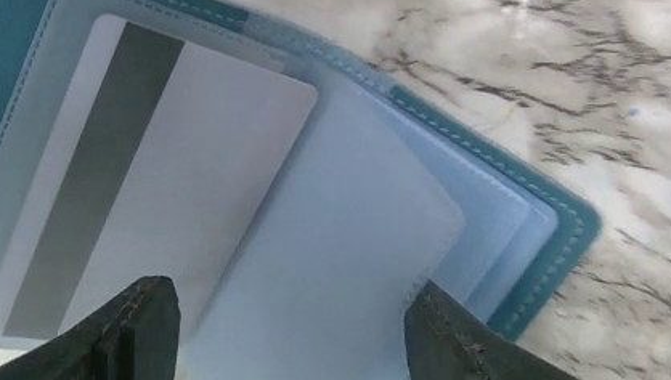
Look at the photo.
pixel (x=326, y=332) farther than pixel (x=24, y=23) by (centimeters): 5.1
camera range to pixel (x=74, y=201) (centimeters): 15.1
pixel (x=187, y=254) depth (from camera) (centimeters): 17.7
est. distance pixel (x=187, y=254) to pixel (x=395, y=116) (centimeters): 6.3
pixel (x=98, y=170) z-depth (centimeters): 14.9
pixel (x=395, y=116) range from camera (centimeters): 16.5
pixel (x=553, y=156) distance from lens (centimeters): 16.3
